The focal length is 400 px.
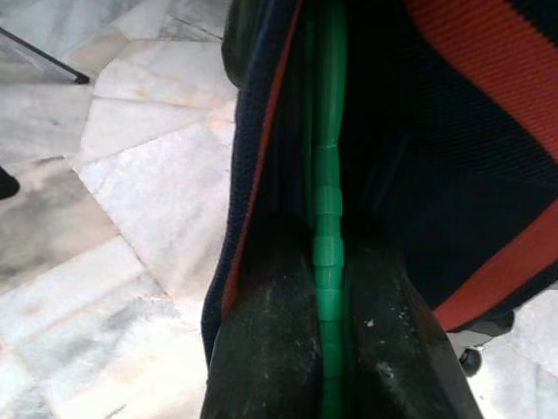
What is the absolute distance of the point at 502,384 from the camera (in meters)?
0.700

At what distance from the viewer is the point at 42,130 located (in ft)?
3.319

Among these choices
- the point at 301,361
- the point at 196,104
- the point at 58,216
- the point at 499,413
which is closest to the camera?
the point at 301,361

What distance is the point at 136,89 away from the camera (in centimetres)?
106.4

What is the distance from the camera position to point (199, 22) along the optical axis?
118.2 centimetres

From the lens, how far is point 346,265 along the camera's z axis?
6.8 centimetres

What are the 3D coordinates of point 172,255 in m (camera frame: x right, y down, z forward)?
(-0.226, 0.099, 0.833)

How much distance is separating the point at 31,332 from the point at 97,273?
0.159m

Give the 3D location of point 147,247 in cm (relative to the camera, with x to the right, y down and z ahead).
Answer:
(-28.1, 8.3, 84.4)

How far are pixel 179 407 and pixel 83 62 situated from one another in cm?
96.0

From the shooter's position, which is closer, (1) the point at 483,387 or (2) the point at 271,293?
(2) the point at 271,293

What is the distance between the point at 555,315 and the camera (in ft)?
2.482

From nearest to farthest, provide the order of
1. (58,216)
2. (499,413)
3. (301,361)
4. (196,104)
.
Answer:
1. (301,361)
2. (499,413)
3. (58,216)
4. (196,104)

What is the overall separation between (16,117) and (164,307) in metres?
0.682

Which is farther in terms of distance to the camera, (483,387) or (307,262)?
(483,387)

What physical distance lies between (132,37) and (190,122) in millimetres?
387

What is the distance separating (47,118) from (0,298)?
1.563 ft

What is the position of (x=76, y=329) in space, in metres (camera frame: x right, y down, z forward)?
(-0.395, 0.235, 0.763)

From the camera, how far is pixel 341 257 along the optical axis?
2.72 inches

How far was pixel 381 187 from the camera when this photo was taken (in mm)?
100

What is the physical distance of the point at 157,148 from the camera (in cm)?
96.9

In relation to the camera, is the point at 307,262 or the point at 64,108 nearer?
the point at 307,262

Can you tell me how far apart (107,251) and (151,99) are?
433mm
